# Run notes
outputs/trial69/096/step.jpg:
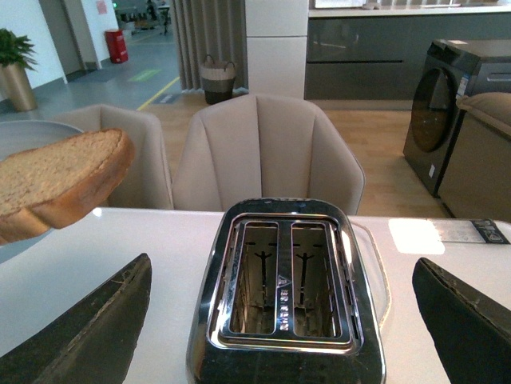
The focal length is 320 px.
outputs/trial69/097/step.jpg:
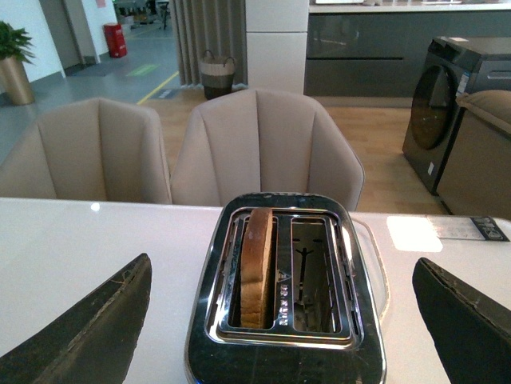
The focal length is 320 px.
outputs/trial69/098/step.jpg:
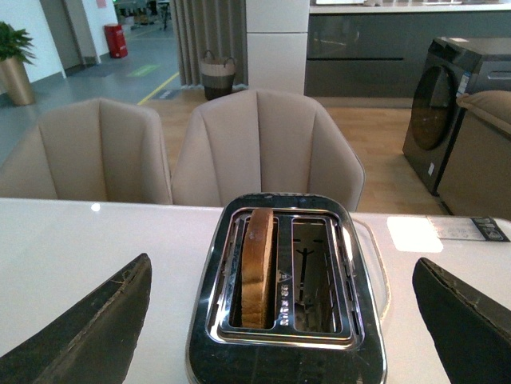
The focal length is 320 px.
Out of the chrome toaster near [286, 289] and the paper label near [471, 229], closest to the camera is the chrome toaster.
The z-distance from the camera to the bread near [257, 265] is 26 cm.
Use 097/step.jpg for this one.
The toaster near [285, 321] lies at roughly 25 cm from the camera.
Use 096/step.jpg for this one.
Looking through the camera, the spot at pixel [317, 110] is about 88 cm away.
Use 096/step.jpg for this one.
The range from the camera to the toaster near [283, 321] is 26 cm.
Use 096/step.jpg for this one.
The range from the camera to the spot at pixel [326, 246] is 34 cm.
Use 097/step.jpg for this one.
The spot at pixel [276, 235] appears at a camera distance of 35 cm.
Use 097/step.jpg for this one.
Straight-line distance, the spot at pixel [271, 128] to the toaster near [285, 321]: 68 cm.
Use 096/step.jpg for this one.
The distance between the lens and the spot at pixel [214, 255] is 33 cm.
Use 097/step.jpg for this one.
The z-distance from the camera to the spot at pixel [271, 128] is 87 cm.
